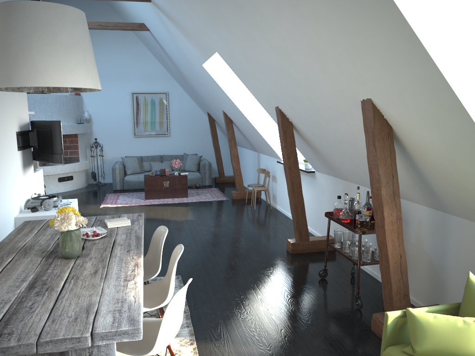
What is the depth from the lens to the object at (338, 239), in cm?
423.0
